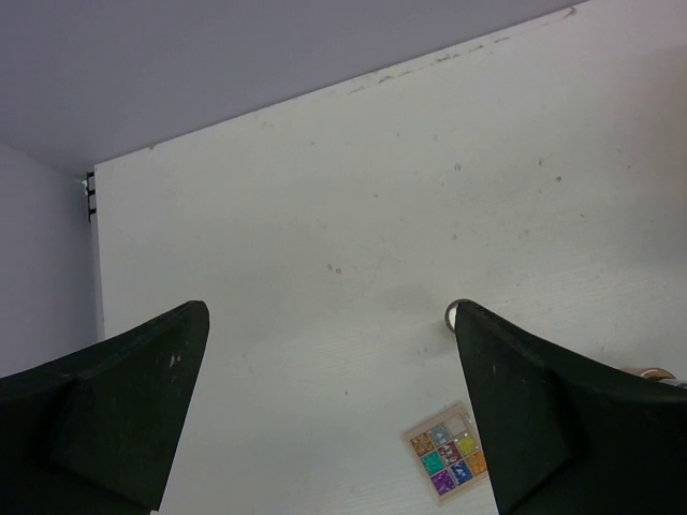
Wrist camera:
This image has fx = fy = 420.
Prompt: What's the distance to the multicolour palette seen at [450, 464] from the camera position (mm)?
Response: 406mm.

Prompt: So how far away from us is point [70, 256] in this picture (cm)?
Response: 55.1cm.

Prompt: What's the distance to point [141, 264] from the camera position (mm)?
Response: 529mm.

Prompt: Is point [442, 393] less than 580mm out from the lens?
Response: Yes.

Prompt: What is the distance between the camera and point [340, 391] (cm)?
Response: 44.3cm.

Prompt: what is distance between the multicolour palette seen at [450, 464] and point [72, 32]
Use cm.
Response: 55.1cm.

